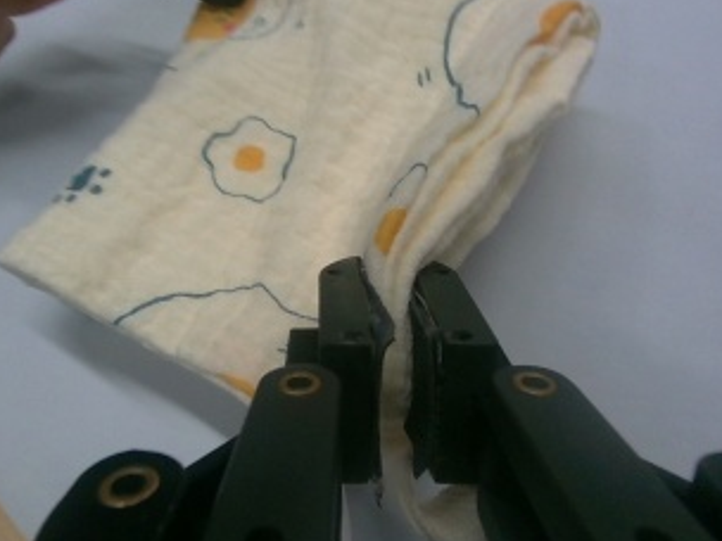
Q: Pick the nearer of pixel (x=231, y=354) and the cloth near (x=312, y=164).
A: pixel (x=231, y=354)
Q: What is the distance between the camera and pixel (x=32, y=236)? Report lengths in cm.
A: 16.0 cm
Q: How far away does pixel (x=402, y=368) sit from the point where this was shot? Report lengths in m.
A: 0.093 m
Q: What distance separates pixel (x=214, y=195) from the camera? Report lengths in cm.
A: 16.5 cm
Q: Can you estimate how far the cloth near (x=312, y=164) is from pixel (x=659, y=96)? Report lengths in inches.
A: 4.6 in
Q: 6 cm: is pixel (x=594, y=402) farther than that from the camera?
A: yes
